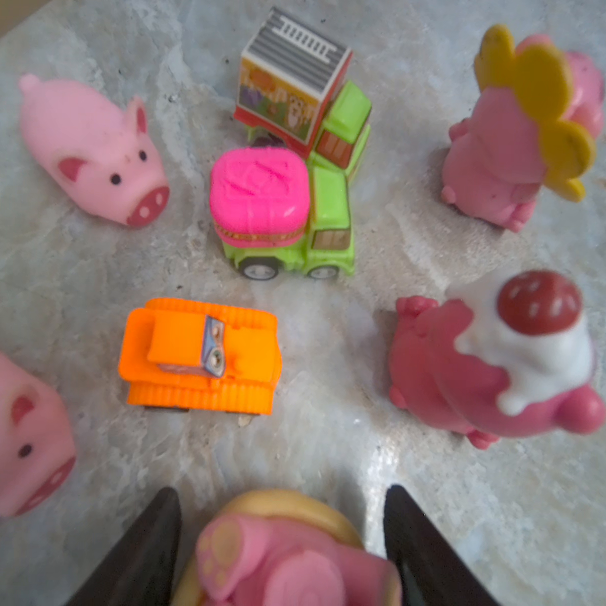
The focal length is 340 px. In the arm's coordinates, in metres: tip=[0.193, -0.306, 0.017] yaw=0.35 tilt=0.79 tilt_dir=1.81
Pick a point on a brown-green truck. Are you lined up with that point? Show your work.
Brown-green truck: at (301, 99)
Spot straight below the gripper: (277, 506)
Gap right in the picture ~ 0.005 m
Gap up in the picture ~ 0.110 m
Picture right, in the arm's axes = (cos(yaw), sin(yaw)) = (cos(0.35), sin(0.35)) = (0.939, 0.343)
Picture up, in the arm's axes = (-sin(yaw), cos(yaw)) = (-0.343, 0.939)
Move = gap right * picture right + gap up * picture up = 0.005 * (0.939, 0.343) + 0.110 * (-0.343, 0.939) = (-0.033, 0.105) m
New position = tip + move = (0.193, -0.306) + (-0.033, 0.105) = (0.160, -0.201) m
Length of the move = sqrt((-0.033)**2 + 0.105**2) = 0.110 m
Lined up (within 0.02 m)? 0.110 >= 0.02, so no
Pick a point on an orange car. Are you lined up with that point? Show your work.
Orange car: at (203, 357)
Spot straight below the gripper: (277, 506)
Gap right in the picture ~ -0.020 m
Gap up in the picture ~ 0.035 m
Picture right, in the arm's axes = (cos(yaw), sin(yaw)) = (cos(0.35), sin(0.35)) = (0.939, 0.343)
Picture up, in the arm's axes = (-sin(yaw), cos(yaw)) = (-0.343, 0.939)
Move = gap right * picture right + gap up * picture up = -0.020 * (0.939, 0.343) + 0.035 * (-0.343, 0.939) = (-0.031, 0.026) m
New position = tip + move = (0.193, -0.306) + (-0.031, 0.026) = (0.162, -0.280) m
Length of the move = sqrt((-0.031)**2 + 0.026**2) = 0.040 m
Lined up (within 0.02 m)? 0.040 >= 0.02, so no
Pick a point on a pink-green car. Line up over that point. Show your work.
Pink-green car: at (281, 210)
Spot straight below the gripper: (277, 506)
Gap right in the picture ~ -0.001 m
Gap up in the picture ~ 0.073 m
Picture right, in the arm's axes = (cos(yaw), sin(yaw)) = (cos(0.35), sin(0.35)) = (0.939, 0.343)
Picture up, in the arm's axes = (-sin(yaw), cos(yaw)) = (-0.343, 0.939)
Move = gap right * picture right + gap up * picture up = -0.001 * (0.939, 0.343) + 0.073 * (-0.343, 0.939) = (-0.026, 0.068) m
New position = tip + move = (0.193, -0.306) + (-0.026, 0.068) = (0.167, -0.238) m
Length of the move = sqrt((-0.026)**2 + 0.068**2) = 0.073 m
Lined up already (within 0.02 m)? 0.073 >= 0.02, so no
